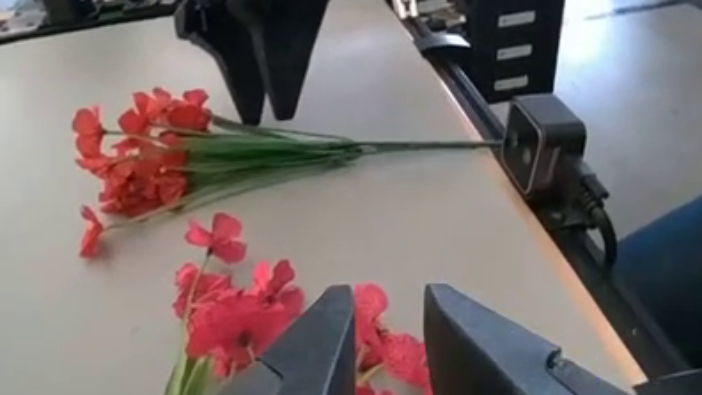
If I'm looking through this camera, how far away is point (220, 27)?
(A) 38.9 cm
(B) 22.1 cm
(A)
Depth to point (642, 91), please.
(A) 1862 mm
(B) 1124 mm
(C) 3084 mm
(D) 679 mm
(A)
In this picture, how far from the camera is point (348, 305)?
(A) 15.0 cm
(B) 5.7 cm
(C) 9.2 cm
(C)
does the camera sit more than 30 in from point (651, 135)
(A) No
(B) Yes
(B)
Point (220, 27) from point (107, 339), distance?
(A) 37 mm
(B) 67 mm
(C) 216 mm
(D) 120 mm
(C)
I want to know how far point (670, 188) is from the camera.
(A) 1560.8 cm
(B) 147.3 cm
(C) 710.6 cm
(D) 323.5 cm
(B)
